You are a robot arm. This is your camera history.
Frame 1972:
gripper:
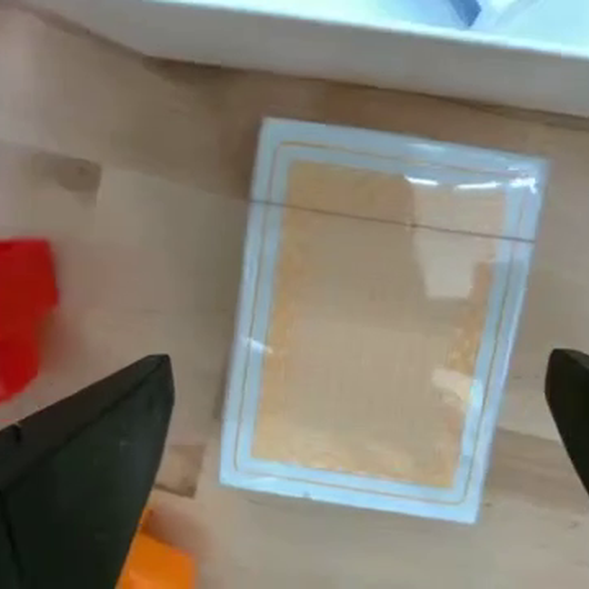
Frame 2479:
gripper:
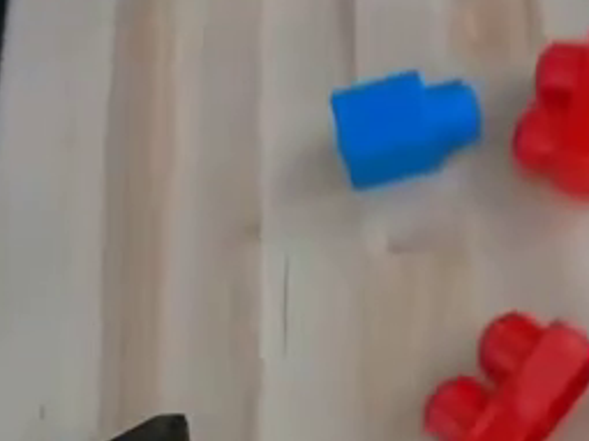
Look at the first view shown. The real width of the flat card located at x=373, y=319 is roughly 2.6 inches.
